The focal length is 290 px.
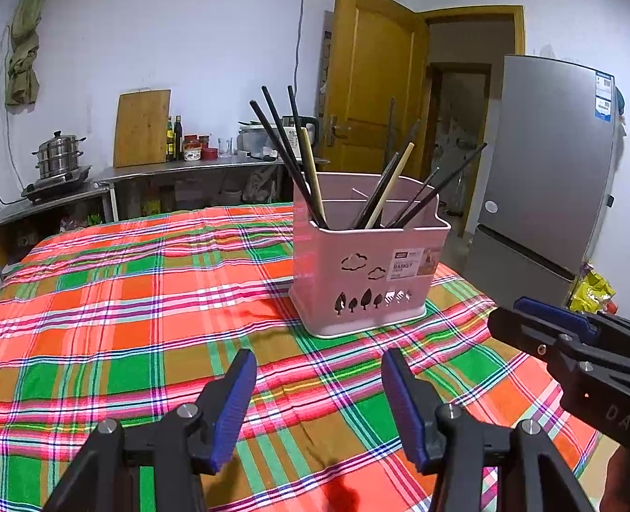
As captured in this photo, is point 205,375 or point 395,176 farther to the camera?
point 395,176

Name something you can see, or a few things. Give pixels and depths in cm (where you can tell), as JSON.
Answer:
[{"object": "pot", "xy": [58, 154]}, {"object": "plaid tablecloth", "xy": [112, 324], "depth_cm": 24.2}, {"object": "open yellow door", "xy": [368, 81], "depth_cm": 150.1}, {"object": "pink utensil basket", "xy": [368, 267], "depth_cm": 25.1}, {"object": "steel counter", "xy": [181, 169], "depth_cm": 112.2}, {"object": "grey fridge", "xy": [549, 175], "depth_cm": 73.9}]

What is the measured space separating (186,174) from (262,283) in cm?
137.0

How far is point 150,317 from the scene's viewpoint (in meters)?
0.263

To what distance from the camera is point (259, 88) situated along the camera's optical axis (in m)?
1.541

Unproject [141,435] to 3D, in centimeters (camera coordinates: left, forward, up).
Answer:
(5.2, 6.1, -5.2)

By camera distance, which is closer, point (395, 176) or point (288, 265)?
point (395, 176)

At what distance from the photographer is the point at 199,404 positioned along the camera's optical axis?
7.6 cm

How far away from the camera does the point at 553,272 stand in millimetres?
767

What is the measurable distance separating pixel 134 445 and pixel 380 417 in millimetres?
176

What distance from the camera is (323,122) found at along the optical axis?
1518mm

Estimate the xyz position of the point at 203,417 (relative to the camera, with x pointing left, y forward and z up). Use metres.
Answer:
(0.034, 0.071, -0.047)

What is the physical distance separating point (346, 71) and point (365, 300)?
1595mm

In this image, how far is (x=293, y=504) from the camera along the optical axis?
12.0 cm

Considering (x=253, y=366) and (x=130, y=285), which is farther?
(x=130, y=285)

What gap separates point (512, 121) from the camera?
81.7 cm

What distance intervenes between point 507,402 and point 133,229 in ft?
2.155

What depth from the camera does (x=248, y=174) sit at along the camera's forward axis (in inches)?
64.10
